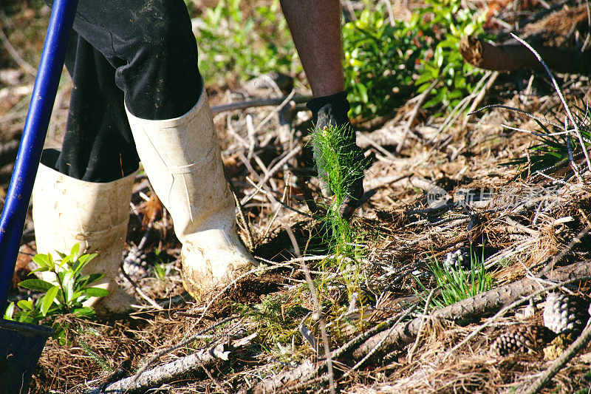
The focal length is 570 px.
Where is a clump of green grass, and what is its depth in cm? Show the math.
Pixel: (458, 281)
Endpoints: (419, 296), (488, 273)
Size in the image = √((488 - 419)² + (296 - 273)²) = 73 px
True size ≈ 11.7 cm
Distance from the camera = focal length × true size / size in the image = 570 × 11.7 / 73 = 91.4 cm
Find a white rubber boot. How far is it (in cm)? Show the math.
Pixel: (193, 194)
Endpoints: (170, 119), (221, 284)
Size in the image = √((221 - 170)² + (284 - 119)²) = 173 px
True size ≈ 32.4 cm
Distance from the camera = focal length × true size / size in the image = 570 × 32.4 / 173 = 106.8 cm
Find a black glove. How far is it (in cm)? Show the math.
Pixel: (340, 121)
Endpoints: (329, 96), (349, 216)
Size in the image = √((349 - 329)² + (216 - 96)²) = 122 px
True size ≈ 22.7 cm
Distance from the camera = focal length × true size / size in the image = 570 × 22.7 / 122 = 106.1 cm
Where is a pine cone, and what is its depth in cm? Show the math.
Pixel: (522, 340)
Endpoints: (490, 347), (553, 333)
Size in the image = √((553 - 490)² + (347 - 333)²) = 65 px
True size ≈ 9.5 cm
Distance from the camera = focal length × true size / size in the image = 570 × 9.5 / 65 = 83.3 cm
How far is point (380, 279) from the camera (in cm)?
98.3
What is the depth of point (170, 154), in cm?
101.3
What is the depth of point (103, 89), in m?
1.127
